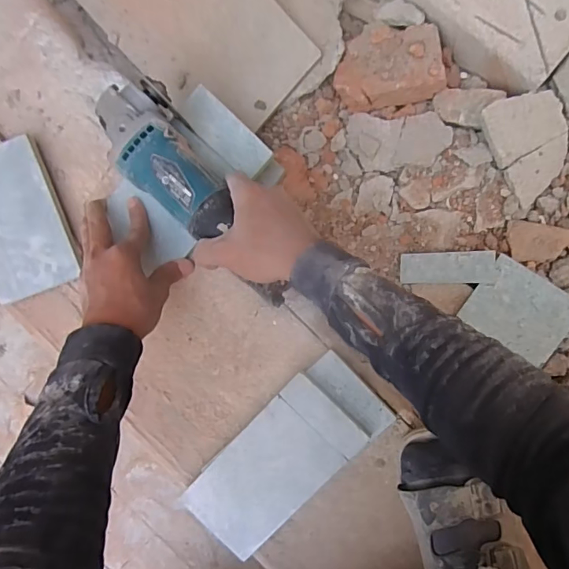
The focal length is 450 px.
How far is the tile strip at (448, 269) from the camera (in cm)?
48.9
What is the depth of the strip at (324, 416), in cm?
46.7
